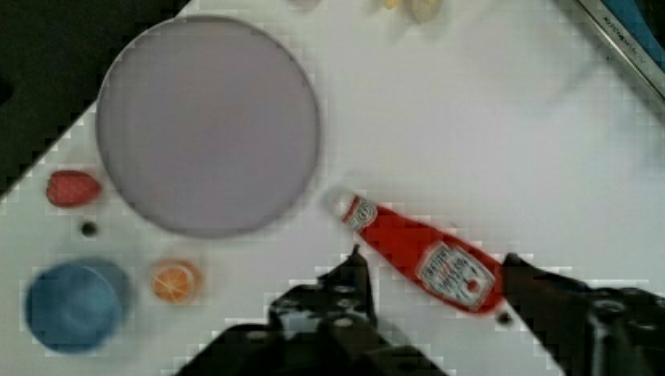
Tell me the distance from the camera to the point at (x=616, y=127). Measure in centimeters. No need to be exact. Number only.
57
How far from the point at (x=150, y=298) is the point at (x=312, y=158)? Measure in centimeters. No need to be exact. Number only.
24
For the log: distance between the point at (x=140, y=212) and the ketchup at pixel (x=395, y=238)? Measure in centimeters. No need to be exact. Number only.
28
